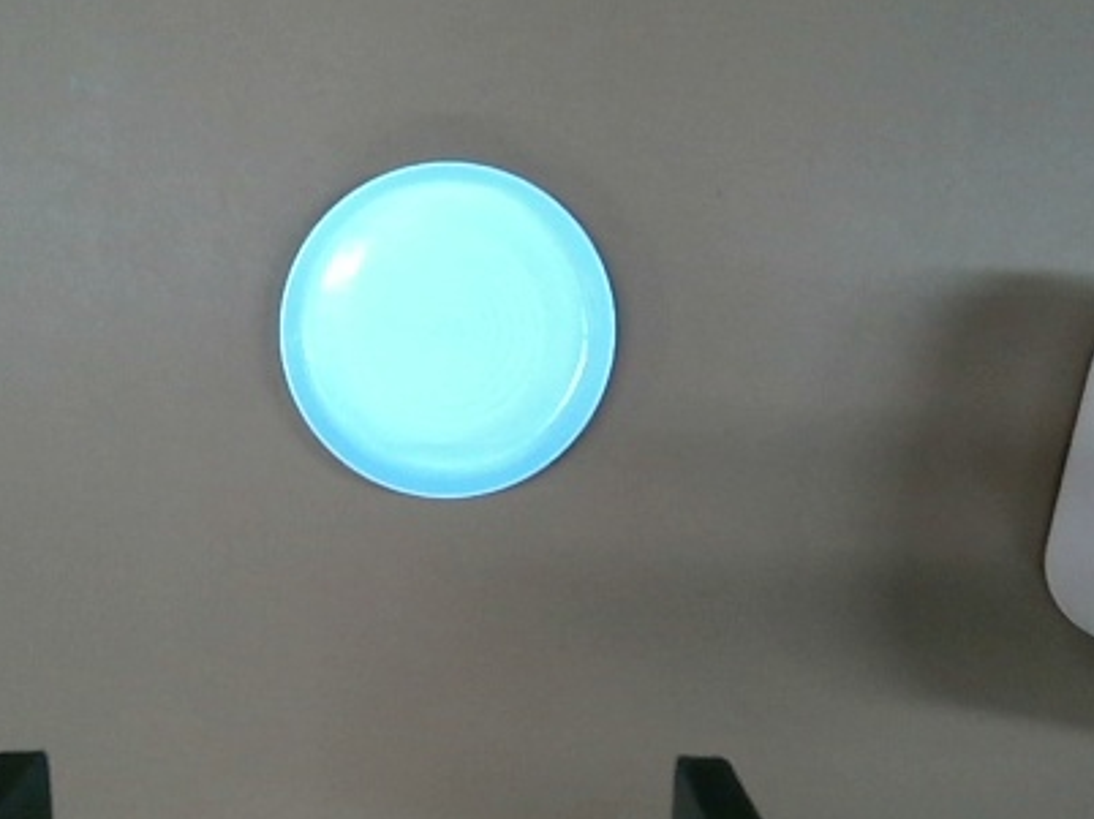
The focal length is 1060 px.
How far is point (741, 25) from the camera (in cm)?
58.8
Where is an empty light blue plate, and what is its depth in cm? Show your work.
Location: (450, 327)
Edge pixels: (278, 330), (616, 330)
Size in the image = 616 − 278 = 338 px
Real size ≈ 18.8 cm
Depth = focal length × real size ÷ size in the image = 1060 × 18.8 ÷ 338 = 59.0 cm
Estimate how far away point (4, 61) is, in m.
0.59
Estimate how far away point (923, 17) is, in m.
0.59
